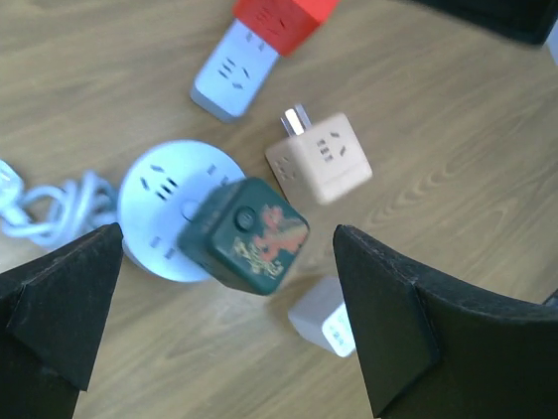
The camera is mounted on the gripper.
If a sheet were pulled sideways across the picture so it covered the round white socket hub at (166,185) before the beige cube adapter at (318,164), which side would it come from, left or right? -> left
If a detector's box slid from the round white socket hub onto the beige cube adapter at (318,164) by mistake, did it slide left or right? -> right
